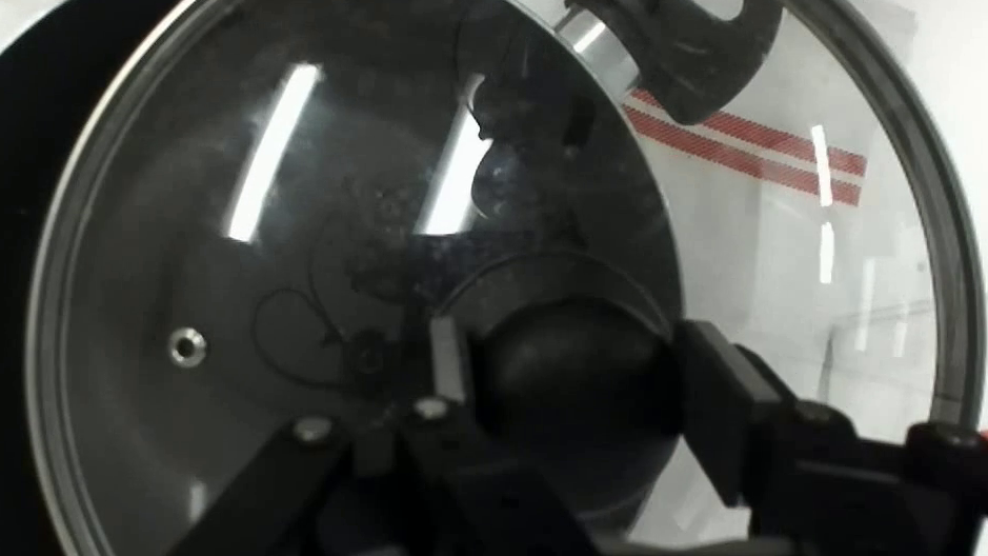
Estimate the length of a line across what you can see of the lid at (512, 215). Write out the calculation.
True size ≈ 24.7 cm
Endpoints: (32, 291), (942, 148)
Size in the image = √((942 − 32)² + (291 − 148)²) = 921 px
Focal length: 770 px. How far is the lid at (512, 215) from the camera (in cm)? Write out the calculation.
Distance = focal length × true size ÷ size in the image = 770 × 24.7 ÷ 921 = 20.7 cm
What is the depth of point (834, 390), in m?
0.387
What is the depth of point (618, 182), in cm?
21.8
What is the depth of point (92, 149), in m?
0.205
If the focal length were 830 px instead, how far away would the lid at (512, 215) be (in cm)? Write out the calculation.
Distance = focal length × true size ÷ size in the image = 830 × 24.7 ÷ 921 = 22.3 cm
